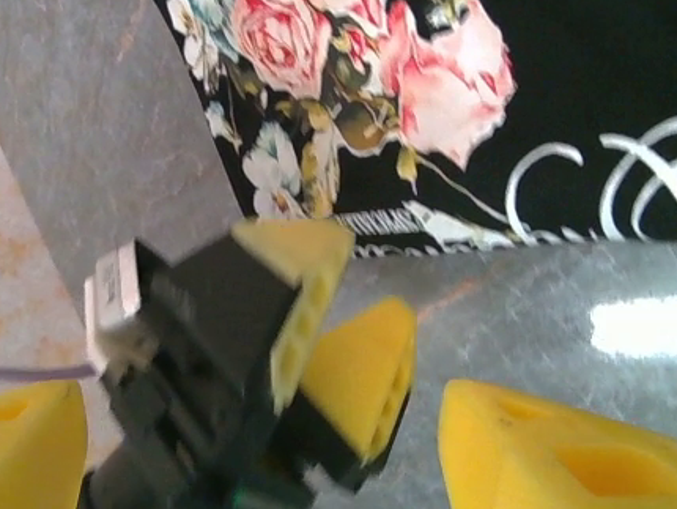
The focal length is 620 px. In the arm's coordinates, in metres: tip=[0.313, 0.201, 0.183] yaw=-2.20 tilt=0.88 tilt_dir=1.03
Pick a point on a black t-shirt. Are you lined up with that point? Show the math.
Black t-shirt: at (465, 22)
Going straight down, the gripper lands at: (617, 159)
Gap right in the picture ≈ -0.054 m
Gap up in the picture ≈ 0.024 m
Picture right, in the arm's axes = (cos(yaw), sin(yaw)) = (cos(-2.20), sin(-2.20)) = (-0.589, -0.808)
Picture up, in the arm's axes = (-sin(yaw), cos(yaw)) = (0.808, -0.589)
Move = gap right × picture right + gap up × picture up = -0.054 × (-0.589, -0.808) + 0.024 × (0.808, -0.589) = (0.051, 0.029) m
Goal = tip + move = (0.313, 0.201) + (0.051, 0.029) = (0.364, 0.230) m
Length of the move = √(0.051² + 0.029²) = 0.059 m
Lined up (within 0.02 m)? 0.059 ≥ 0.02, so no
